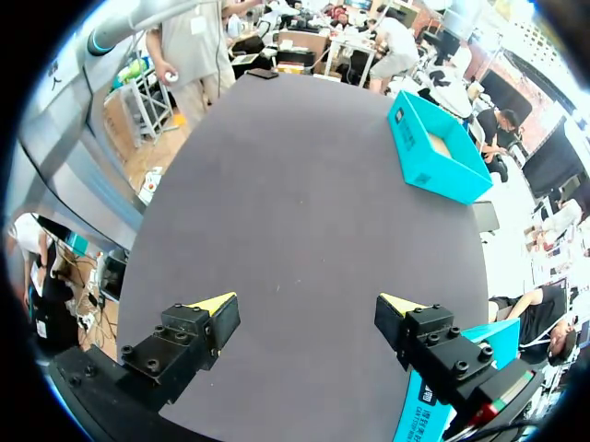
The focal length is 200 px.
Depth to pixel (458, 276), please.
Options: 22.9 cm | 13.4 cm | 39.2 cm
39.2 cm
What's the distance to pixel (252, 175) from the camera position?
Options: 87.1 cm | 42.2 cm
42.2 cm
Is it more than 130 cm from the camera to pixel (209, 77)?
Options: No | Yes
No
Is it the case that pixel (178, 163) is closer to the camera than pixel (439, 133)?
Options: Yes | No
Yes
